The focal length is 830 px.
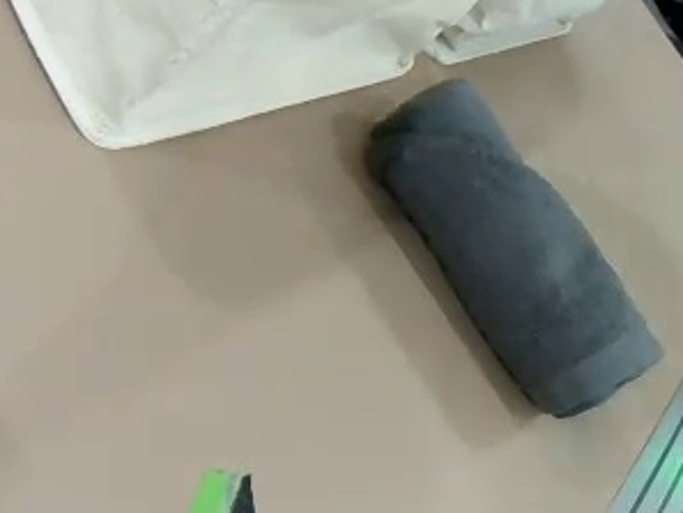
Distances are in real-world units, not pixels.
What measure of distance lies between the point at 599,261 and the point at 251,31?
9.60 inches

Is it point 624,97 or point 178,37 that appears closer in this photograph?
point 178,37

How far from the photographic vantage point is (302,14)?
398 millimetres

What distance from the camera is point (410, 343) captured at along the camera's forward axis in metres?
0.46

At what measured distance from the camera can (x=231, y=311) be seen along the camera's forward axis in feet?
1.30

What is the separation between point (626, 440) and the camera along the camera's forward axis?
0.55 m

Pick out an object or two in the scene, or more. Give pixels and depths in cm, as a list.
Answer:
- grey towel (509, 244): 45.8 cm

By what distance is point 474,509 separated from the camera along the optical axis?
1.414 ft

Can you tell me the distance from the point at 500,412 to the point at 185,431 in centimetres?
20.6

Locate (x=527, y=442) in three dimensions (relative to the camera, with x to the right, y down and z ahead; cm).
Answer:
(11.0, 11.2, 48.2)

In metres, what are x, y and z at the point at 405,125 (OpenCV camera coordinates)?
(0.036, -0.076, 0.479)

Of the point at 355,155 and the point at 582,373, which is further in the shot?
the point at 355,155

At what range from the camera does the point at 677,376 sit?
631mm

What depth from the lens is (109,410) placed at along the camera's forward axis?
0.33 meters

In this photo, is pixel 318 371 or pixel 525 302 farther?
pixel 525 302

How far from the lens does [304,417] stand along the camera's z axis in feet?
1.29

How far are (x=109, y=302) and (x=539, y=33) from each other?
54.1 centimetres

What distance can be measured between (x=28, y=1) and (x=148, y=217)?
0.423 ft
